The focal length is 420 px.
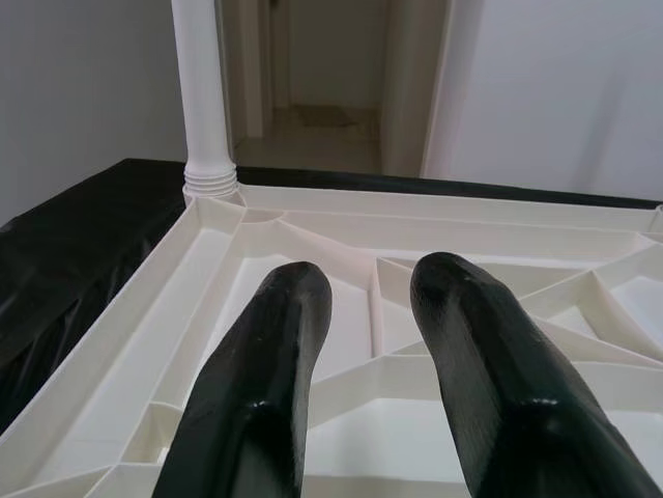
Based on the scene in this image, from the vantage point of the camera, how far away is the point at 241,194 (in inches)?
15.71

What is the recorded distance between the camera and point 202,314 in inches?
9.83

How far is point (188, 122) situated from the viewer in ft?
1.161

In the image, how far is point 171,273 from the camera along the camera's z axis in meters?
0.314

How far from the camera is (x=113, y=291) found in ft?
0.966

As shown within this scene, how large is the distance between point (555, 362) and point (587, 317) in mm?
257

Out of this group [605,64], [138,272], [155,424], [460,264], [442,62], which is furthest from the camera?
[442,62]

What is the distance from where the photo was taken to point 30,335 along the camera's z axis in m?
0.251

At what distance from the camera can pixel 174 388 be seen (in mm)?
204

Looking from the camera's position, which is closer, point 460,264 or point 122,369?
point 460,264

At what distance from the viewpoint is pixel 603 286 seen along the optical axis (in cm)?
29.5

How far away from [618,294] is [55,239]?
458mm

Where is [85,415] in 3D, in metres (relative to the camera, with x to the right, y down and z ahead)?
(-0.120, 0.078, 0.201)

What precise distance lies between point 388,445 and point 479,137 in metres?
0.578

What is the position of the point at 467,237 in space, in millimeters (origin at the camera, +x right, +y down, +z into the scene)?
(112, -13, 364)

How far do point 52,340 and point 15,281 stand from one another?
0.086 m

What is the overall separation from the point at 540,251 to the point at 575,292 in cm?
7.0

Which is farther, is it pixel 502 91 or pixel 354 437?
pixel 502 91

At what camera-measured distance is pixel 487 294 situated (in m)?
0.075

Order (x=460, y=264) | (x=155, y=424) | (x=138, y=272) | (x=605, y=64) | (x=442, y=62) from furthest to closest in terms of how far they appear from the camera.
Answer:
(x=442, y=62) → (x=605, y=64) → (x=138, y=272) → (x=155, y=424) → (x=460, y=264)

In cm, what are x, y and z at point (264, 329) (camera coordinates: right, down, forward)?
(-1.2, 1.2, 6.7)

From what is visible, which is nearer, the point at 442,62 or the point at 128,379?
the point at 128,379

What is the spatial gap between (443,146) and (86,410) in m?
0.661
